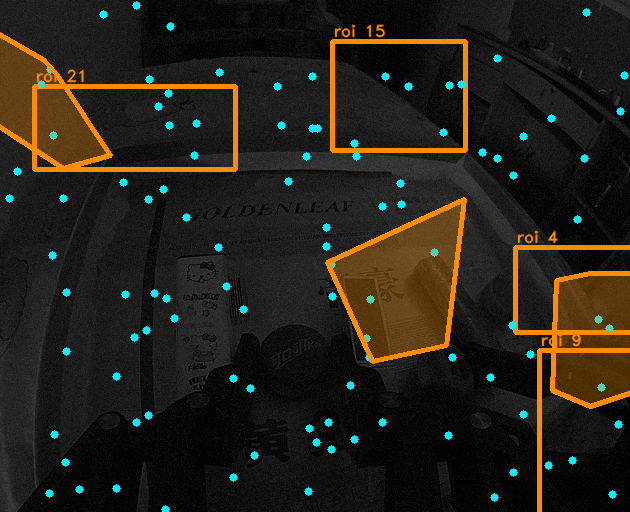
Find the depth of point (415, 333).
roughly 5.8 inches
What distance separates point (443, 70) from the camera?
roughly 56.4 inches
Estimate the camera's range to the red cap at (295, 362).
roughly 4.4 inches
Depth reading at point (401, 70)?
roughly 78.3 inches
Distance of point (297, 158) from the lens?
roughly 8.5 inches
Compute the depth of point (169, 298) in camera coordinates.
roughly 5.3 inches
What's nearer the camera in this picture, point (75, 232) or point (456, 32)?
point (75, 232)
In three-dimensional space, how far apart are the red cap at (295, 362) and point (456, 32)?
roughly 93.3 inches
